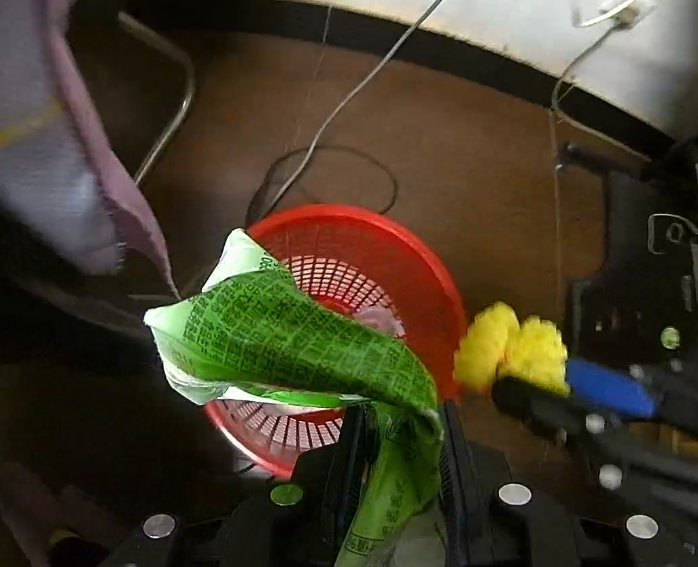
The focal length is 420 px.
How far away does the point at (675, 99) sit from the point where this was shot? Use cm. roughly 72.0 centimeters
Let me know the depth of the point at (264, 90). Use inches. roughly 31.9 inches
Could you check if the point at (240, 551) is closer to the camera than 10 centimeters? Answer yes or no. yes
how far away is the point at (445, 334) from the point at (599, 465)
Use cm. roughly 23.1 centimeters
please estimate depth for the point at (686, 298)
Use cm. roughly 45.1 centimeters
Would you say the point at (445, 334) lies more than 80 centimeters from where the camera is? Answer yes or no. no
